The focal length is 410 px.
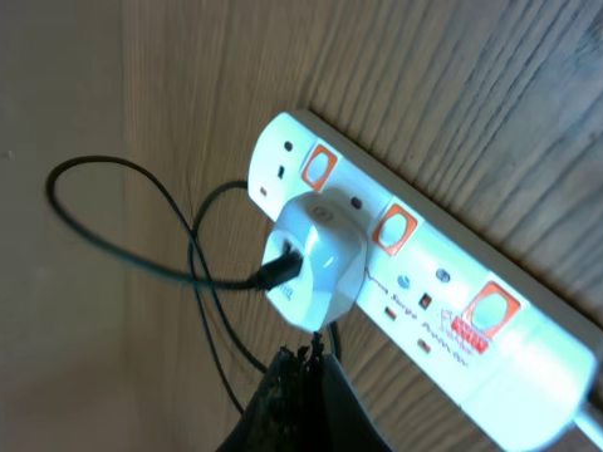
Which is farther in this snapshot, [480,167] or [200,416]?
[200,416]

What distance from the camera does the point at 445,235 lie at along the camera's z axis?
179 mm

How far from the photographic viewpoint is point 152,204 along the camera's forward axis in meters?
0.471

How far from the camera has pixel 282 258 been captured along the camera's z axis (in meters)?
0.190

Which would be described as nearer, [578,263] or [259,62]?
[578,263]

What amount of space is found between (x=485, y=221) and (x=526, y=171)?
2.9 cm

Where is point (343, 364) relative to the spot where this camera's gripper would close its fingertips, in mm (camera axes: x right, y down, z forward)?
(27, 65, 195)

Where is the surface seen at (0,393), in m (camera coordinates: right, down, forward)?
(-0.478, 0.267, 0.659)

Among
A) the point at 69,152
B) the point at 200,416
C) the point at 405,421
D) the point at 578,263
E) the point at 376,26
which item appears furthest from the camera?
the point at 200,416

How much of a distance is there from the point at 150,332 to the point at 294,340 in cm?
37.3

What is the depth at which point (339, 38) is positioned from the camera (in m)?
0.215

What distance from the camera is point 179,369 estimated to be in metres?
0.573

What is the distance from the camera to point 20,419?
73.9cm

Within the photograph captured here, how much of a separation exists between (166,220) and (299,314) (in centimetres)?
29.2

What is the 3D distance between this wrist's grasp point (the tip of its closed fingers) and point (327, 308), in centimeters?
10.9

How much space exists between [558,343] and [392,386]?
127 mm

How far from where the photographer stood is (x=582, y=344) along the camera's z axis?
14.9cm

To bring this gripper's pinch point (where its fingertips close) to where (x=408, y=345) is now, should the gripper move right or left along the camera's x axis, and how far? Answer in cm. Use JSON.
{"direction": "right", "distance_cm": 5.1}

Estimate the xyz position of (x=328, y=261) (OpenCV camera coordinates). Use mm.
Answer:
(12, 16, 185)

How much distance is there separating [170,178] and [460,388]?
33.4cm

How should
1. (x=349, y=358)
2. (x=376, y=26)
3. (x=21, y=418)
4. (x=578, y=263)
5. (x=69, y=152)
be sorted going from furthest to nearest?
1. (x=21, y=418)
2. (x=69, y=152)
3. (x=349, y=358)
4. (x=376, y=26)
5. (x=578, y=263)

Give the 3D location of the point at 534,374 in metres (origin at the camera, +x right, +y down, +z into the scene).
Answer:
(0.093, 0.059, 0.158)

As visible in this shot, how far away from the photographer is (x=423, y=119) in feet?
0.627

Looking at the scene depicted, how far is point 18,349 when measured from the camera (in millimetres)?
617

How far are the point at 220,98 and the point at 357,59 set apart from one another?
137 mm

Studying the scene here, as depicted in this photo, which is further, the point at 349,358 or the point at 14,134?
the point at 14,134

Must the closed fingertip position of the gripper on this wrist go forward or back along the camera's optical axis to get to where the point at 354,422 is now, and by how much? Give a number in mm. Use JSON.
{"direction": "back", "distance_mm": 34}
